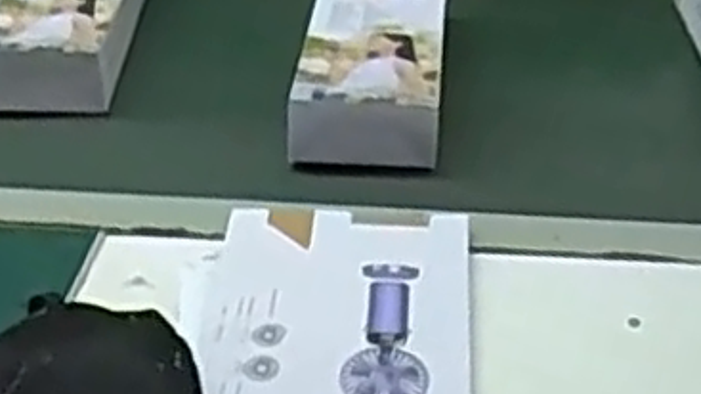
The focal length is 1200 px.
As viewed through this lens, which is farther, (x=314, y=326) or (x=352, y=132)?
(x=352, y=132)

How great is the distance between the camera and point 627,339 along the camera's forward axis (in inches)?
25.25

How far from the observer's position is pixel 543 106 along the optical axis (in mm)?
829

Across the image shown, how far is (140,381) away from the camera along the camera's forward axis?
55.1 centimetres

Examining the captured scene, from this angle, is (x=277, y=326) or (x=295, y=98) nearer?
(x=277, y=326)

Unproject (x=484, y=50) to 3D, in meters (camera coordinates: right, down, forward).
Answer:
(0.094, -0.103, 0.846)

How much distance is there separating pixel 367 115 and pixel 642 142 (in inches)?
7.63

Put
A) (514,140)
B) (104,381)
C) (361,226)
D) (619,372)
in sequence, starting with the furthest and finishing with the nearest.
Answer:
(514,140) → (361,226) → (619,372) → (104,381)

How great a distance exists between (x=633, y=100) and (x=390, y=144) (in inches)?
7.34

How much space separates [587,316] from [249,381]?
0.187 metres

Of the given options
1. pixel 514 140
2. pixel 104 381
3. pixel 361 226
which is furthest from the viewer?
pixel 514 140

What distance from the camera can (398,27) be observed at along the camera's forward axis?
83.1cm

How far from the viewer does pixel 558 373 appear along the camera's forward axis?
2.041 ft

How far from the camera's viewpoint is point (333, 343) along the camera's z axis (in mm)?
637

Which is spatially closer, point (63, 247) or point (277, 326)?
point (277, 326)

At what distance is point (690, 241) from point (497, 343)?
0.483ft

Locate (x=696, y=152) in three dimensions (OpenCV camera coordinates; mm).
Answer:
(232, -30, 809)

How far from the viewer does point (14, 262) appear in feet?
2.388

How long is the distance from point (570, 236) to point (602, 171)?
0.104 meters

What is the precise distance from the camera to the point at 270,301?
26.18 inches

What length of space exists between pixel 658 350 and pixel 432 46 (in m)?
0.279

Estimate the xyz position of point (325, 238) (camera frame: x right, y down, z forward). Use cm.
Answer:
(-1.4, 2.4, 70.3)

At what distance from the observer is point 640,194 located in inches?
31.29
